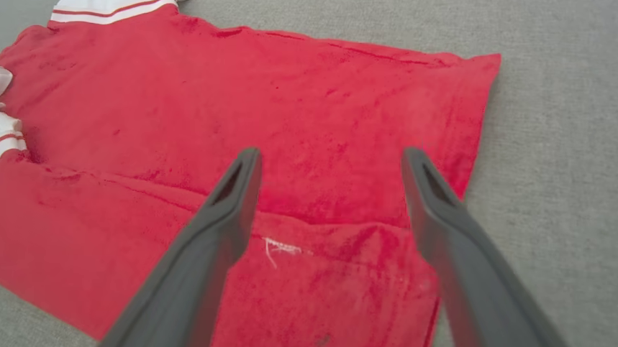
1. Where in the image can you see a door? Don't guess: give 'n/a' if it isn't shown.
n/a
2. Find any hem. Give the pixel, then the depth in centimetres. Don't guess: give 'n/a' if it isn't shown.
(478, 130), 18.5 centimeters
